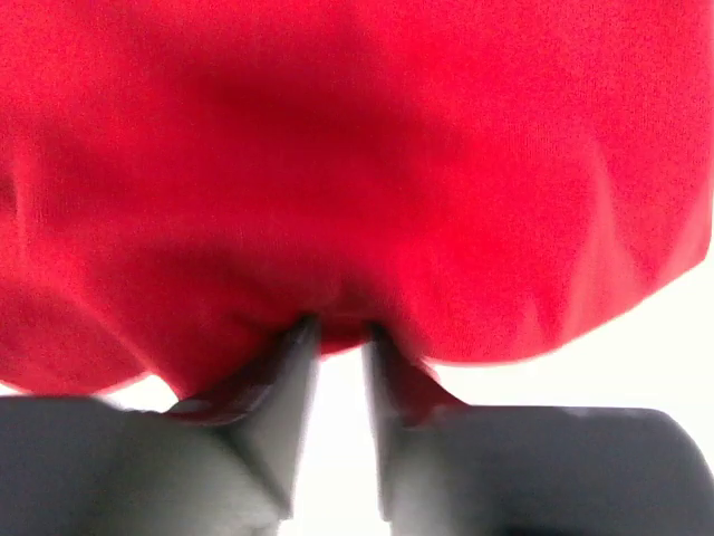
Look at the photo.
How far off is point column 327, row 462 from whoever took this picture?
~16.8 cm

Range to point column 395, row 305?
~11.3 cm

By how much does the camera's distance to point column 703, row 338 exceed its distance to point column 349, row 383?
~3.8 cm

What is the depth value of point column 227, row 45?
~10.3 cm

So how far is point column 703, row 338 from point column 327, row 462?
~17.8 cm

How far away does point column 175, row 312 sit from the point where this was shot?
~10.9 cm

